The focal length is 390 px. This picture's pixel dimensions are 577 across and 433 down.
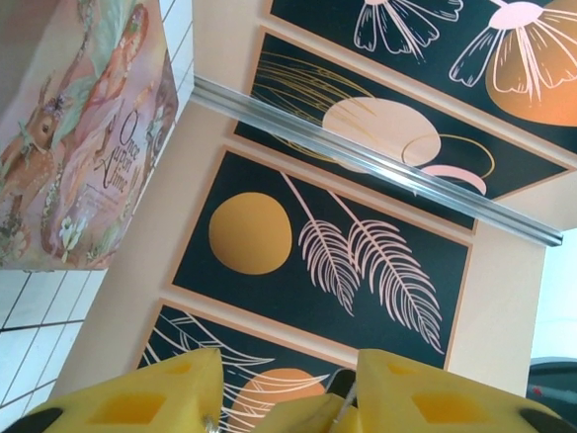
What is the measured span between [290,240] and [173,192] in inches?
10.51

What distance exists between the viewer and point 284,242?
83.8cm

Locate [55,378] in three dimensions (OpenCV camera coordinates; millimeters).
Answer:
(-384, 267, 629)

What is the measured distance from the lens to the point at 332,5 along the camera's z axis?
0.563 metres

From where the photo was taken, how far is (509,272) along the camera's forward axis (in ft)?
3.069

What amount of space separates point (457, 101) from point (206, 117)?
50.9 cm

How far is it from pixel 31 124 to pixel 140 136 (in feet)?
0.503

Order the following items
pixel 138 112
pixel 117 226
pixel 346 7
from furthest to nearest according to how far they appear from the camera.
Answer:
pixel 346 7 → pixel 117 226 → pixel 138 112

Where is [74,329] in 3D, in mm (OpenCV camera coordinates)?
(-352, 186, 631)

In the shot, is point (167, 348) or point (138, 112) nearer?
point (138, 112)

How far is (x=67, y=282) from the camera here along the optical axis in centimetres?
52.0

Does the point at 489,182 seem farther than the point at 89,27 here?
Yes

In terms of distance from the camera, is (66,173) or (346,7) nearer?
(66,173)

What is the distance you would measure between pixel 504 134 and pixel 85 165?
698 millimetres

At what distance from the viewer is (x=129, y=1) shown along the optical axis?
206 millimetres

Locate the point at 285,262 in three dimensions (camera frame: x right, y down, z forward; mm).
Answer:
(-8, 98, 829)

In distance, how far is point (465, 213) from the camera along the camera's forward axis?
3.094 feet

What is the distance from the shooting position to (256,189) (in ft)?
2.793

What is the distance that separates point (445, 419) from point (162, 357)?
2.462 feet

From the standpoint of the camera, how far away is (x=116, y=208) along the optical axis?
1.041 ft

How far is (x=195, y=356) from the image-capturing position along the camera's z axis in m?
0.083

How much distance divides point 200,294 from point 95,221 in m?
0.518

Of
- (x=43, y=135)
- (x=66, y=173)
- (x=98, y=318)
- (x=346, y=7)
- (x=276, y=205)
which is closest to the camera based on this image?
(x=43, y=135)
